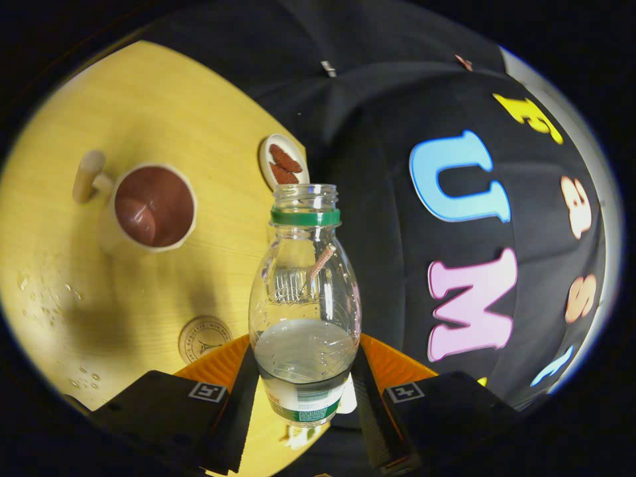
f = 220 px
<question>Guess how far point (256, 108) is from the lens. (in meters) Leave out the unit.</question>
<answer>0.577</answer>
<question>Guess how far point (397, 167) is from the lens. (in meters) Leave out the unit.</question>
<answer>0.625</answer>
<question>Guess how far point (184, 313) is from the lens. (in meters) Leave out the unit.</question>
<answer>0.255</answer>
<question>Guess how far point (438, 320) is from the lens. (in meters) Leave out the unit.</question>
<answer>0.505</answer>
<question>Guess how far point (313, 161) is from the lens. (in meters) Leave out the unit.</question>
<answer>0.760</answer>
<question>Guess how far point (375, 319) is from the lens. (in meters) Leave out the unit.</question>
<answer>0.576</answer>
